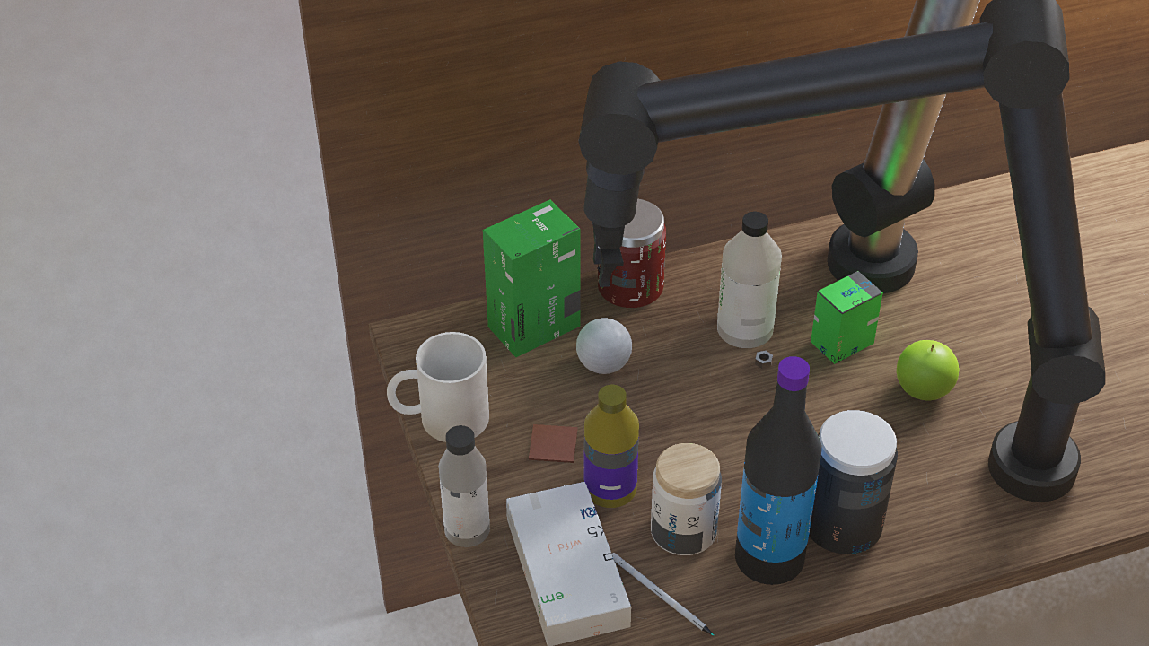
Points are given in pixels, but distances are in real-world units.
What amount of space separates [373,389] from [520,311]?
442 millimetres

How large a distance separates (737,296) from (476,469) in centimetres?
41.8

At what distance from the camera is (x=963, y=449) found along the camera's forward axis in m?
1.966

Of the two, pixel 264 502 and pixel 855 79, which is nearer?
pixel 855 79

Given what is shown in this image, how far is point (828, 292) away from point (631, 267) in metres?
0.239

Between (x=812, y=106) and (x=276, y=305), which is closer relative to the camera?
(x=812, y=106)

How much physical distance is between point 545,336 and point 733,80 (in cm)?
57.4

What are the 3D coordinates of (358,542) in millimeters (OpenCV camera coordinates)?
(-362, 368, 2863)

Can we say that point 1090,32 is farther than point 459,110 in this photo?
Yes

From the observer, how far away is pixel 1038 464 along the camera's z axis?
1894 mm

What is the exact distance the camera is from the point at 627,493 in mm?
1900

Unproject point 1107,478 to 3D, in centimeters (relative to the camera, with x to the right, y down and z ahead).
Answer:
(60.4, 17.6, 193.6)

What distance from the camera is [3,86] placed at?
3.738 meters

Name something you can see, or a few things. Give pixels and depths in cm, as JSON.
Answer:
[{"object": "pen", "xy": [661, 594], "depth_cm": 181.8}, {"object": "bottle", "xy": [749, 284], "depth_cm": 200.5}]

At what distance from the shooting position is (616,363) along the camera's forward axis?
2.016 metres

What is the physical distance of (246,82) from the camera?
3747mm

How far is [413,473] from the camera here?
8.343 feet

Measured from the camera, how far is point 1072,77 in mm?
2416
